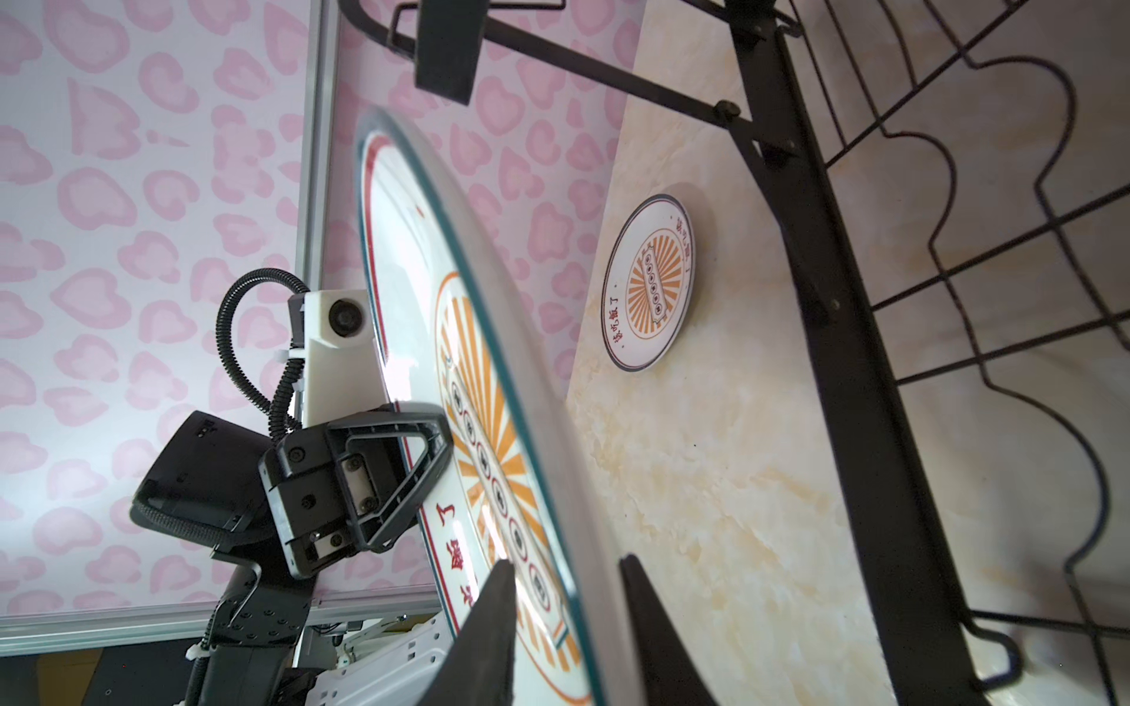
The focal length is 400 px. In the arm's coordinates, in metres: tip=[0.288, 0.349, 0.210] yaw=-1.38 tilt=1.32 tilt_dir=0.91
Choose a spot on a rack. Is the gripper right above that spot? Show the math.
Rack: at (924, 613)
Spot straight below the gripper: (1022, 555)
Offset right in the image ≈ -0.015 m
Offset up in the image ≈ -0.019 m
Image right, in the arm's axes = (cos(yaw), sin(yaw)) = (cos(-1.38), sin(-1.38)) = (0.190, -0.982)
Image up, in the arm's axes = (-sin(yaw), cos(yaw)) = (0.982, 0.190)
Move = offset right × image right + offset up × image up = -0.015 × (0.190, -0.982) + (-0.019) × (0.982, 0.190) = (-0.022, 0.011) m
Goal = tip + move = (0.288, 0.349) + (-0.022, 0.011) = (0.266, 0.360) m
Distance to move = √((-0.022)² + 0.011²) = 0.025 m
Lined up (within 0.02 m)? 0.025 ≥ 0.02, so no
